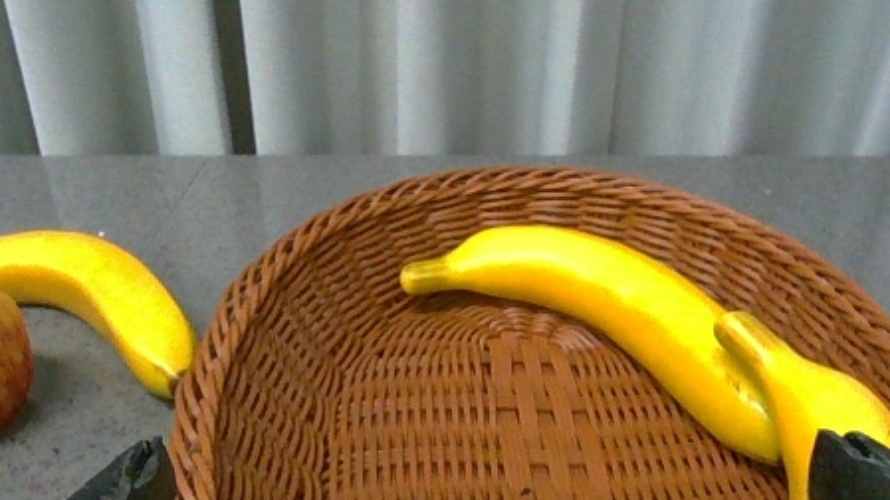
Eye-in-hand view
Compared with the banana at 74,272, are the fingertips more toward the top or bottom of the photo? The fingertips are closer to the bottom edge than the banana at 74,272.
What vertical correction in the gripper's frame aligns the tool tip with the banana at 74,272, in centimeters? Move the gripper 12.7 centimetres down.
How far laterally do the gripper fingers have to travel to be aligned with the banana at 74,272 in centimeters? Close to 17.4 centimetres left.
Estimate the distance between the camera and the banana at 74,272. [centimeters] 39.6 centimetres from the camera.
